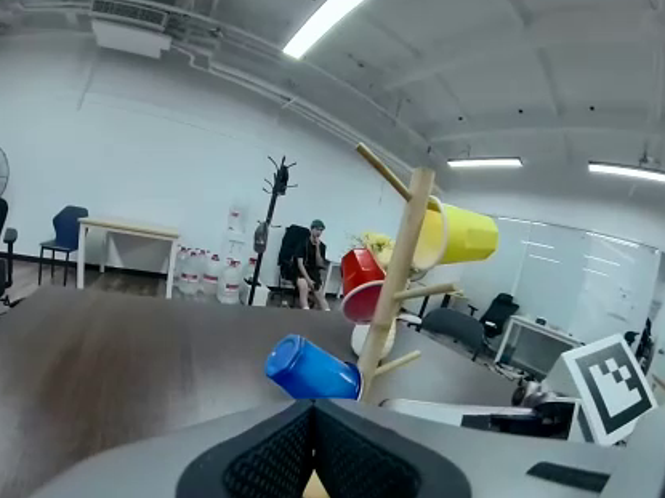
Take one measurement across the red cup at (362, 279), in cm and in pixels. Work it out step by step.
Physical span ≈ 8.7 cm
Endpoints: (362, 249), (362, 322)
Apparent span = 322 - 249 = 73 px
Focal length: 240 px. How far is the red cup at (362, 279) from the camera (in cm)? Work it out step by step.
Distance = focal length · physical span / apparent span = 240 · 8.7 / 73 = 28.6 cm
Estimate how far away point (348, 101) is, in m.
3.36
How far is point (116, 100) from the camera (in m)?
2.06
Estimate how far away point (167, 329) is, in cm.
45.9
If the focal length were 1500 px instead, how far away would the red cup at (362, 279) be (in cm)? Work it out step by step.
Distance = focal length · physical span / apparent span = 1500 · 8.7 / 73 = 178.8 cm
